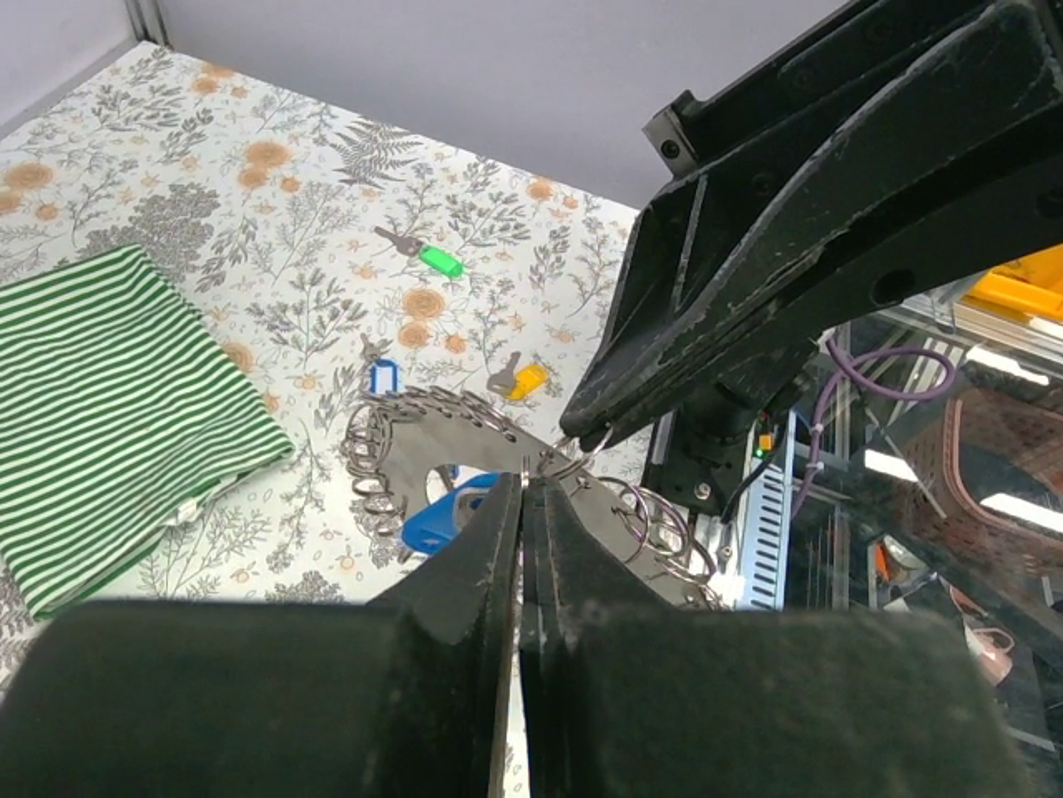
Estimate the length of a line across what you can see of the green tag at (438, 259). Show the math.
Physical span ≈ 5.1 cm
Edges: (421, 249), (462, 274)
Apparent span = sqrt((462 - 421)^2 + (274 - 249)^2) = 48 px
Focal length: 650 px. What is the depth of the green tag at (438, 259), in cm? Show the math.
Distance from the camera = focal length * physical span / apparent span = 650 * 5.1 / 48 = 69.1 cm
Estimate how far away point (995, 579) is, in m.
0.575
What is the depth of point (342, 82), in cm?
78.9
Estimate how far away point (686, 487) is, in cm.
55.1
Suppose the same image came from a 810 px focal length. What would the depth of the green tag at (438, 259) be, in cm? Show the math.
Distance from the camera = focal length * physical span / apparent span = 810 * 5.1 / 48 = 86.1 cm
